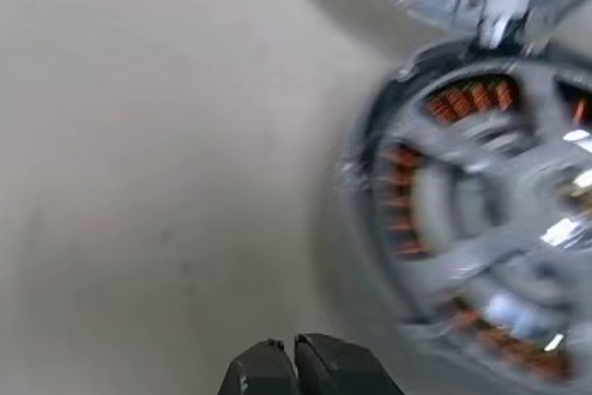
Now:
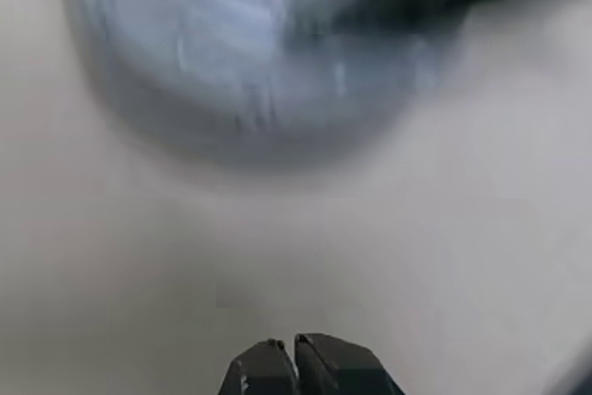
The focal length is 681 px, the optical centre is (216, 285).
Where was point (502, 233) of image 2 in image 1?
hidden
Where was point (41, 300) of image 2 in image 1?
[48, 354]
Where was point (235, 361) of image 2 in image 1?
on the gripper
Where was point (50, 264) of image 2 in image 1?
[64, 321]
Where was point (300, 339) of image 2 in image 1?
on the gripper
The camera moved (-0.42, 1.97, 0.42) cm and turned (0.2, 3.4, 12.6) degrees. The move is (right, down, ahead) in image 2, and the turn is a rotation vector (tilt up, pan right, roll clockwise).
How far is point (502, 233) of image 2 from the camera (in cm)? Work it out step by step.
Same point in image 1: hidden, so can't triangulate
Estimated depth ≈ 16.0 cm
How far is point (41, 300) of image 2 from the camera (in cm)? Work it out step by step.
Same point in image 1: (48, 354)
Lens distortion: small
Without the rotation = (48, 354) rotated by (-0.2, -3.4, -12.6) degrees = (25, 398)
Shift in y = 398 - 300 = 98 px
Pixels from centre = 398 - 285 = 113 px
Depth = (focal length * move down - pixels from centre * move ahead) / shift = (681 * 1.97 - 113 * 0.42) / 98 = (1341.57 - 47.46) / 98 = 1294.11 / 98 = 13.2 cm
